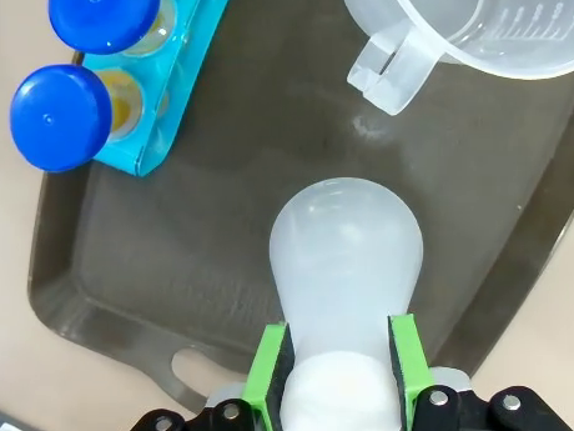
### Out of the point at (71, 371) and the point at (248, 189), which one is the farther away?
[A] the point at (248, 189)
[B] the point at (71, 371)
B

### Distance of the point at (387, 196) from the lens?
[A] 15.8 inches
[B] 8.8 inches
B

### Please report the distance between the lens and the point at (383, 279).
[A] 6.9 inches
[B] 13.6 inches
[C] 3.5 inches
A

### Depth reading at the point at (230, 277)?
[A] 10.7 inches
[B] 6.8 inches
A

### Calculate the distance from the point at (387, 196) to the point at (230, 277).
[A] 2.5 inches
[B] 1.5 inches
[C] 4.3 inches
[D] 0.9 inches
C

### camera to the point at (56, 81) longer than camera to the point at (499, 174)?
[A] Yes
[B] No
B

